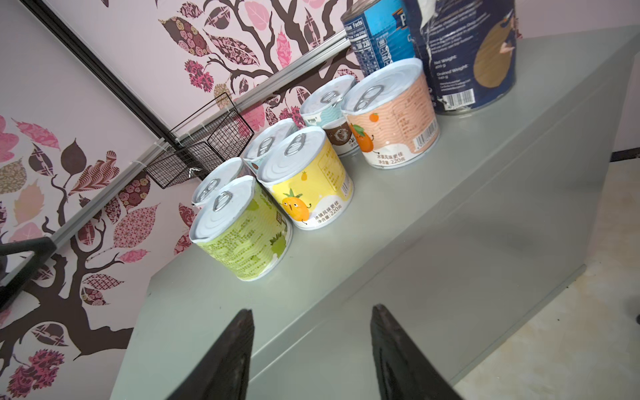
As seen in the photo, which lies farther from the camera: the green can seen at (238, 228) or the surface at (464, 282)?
The surface at (464, 282).
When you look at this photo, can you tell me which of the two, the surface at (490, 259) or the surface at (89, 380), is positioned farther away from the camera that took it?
The surface at (89, 380).
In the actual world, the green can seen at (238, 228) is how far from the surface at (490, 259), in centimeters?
24.9 cm.
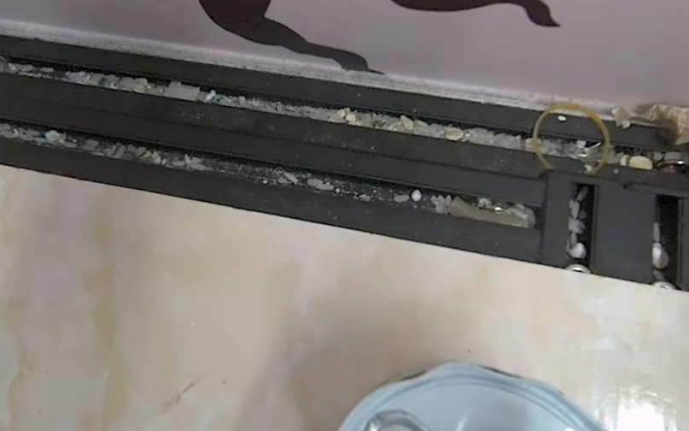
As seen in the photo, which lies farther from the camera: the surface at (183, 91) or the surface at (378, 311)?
The surface at (183, 91).
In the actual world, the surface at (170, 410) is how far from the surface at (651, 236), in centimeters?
17.8 cm.
